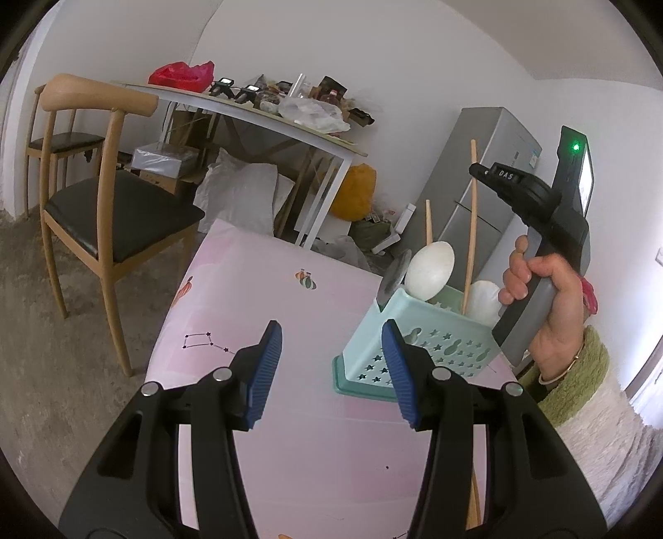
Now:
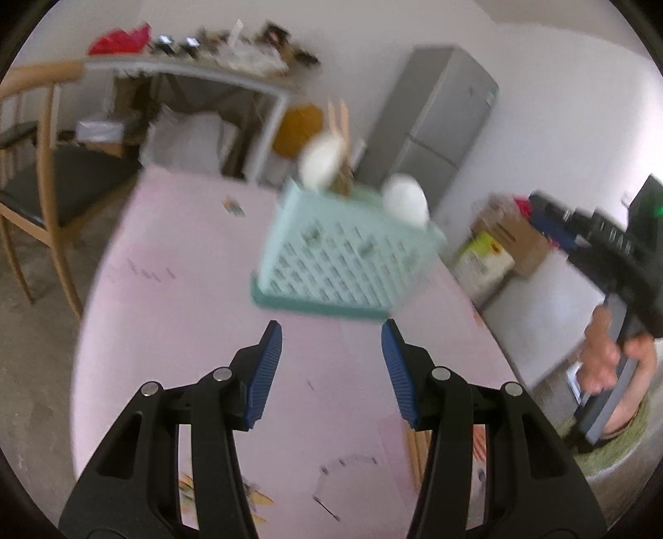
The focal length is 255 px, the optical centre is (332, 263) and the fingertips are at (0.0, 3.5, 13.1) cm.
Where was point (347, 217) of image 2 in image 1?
[443, 323]
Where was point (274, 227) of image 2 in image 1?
[365, 319]
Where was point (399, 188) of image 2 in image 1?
[482, 290]
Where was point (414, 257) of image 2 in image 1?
[487, 353]
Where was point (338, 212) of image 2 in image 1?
[436, 319]
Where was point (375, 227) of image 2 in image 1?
[463, 331]
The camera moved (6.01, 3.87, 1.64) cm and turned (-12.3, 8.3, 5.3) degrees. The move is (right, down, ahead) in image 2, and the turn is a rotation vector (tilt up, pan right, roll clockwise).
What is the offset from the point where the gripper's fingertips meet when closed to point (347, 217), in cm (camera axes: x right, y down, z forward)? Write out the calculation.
Same point in image 1: (443, 323)
Lens distortion: too large to triangulate
Depth by eye ≈ 22.2 cm
Right of the camera = (x − centre x) × depth / focal length = (347 − 332) × 22.2 / 255 = 1.3 cm
Down from the camera = (y − centre y) × depth / focal length = (217 − 263) × 22.2 / 255 = -4.0 cm
From the fingertips = (right, down, depth) − fingertips = (1.3, -4.0, 22.2) − (0.0, 3.5, 13.1) = (1.3, -7.5, 9.1) cm
If I closed now, would that point be between the fingertips? no
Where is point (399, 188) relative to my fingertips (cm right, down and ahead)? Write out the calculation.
Same point in image 1: (482, 290)
Lens distortion: too large to triangulate
Depth by eye ≈ 26.0 cm
Right of the camera ≈ 7.2 cm
Down from the camera ≈ -8.2 cm
From the fingertips = (right, down, depth) − fingertips = (7.2, -8.2, 26.0) − (0.0, 3.5, 13.1) = (7.2, -11.7, 12.9) cm
If I closed now, would that point be between the fingertips? no
